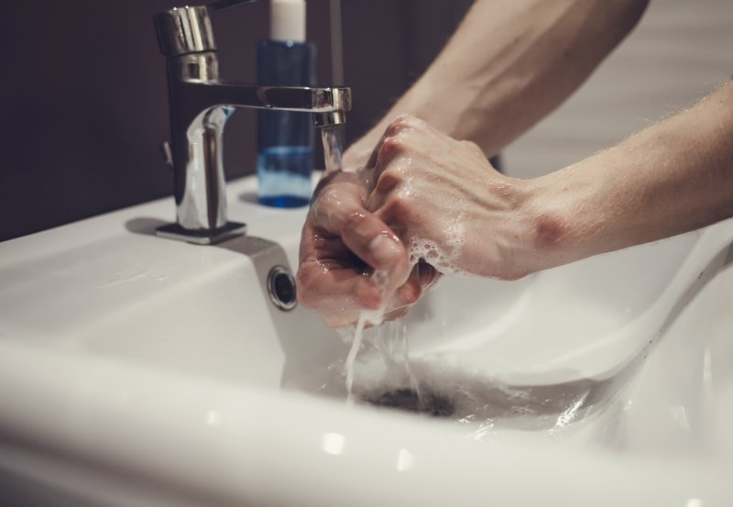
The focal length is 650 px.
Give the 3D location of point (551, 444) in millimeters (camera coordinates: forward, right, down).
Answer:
(393, 111, 115)

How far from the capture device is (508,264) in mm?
386

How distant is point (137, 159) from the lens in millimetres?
568

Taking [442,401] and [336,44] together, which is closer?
[442,401]

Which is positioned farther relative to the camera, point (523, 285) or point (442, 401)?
point (523, 285)

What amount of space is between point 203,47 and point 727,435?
0.38 meters

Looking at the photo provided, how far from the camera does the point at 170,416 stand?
0.22m

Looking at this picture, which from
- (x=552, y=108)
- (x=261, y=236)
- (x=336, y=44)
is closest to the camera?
(x=261, y=236)

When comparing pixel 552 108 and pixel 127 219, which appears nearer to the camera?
pixel 127 219

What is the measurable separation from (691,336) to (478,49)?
345mm

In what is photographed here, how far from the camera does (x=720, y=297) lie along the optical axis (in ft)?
1.20

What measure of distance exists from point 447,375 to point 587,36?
336 mm

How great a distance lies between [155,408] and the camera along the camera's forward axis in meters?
0.22

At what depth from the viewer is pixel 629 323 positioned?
53 centimetres

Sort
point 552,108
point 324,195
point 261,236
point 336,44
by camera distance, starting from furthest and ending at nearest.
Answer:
1. point 336,44
2. point 552,108
3. point 261,236
4. point 324,195

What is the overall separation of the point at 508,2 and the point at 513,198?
0.29 m

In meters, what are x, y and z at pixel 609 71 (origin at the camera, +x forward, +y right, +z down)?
(0.85, 0.32, -0.24)

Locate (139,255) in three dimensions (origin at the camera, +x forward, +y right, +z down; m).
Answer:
(0.46, -0.16, 0.00)

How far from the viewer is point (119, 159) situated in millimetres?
548

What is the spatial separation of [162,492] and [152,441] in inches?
0.7

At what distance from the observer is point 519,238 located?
0.38 metres

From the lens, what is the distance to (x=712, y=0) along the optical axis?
0.79 metres

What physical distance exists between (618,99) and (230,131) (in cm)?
51
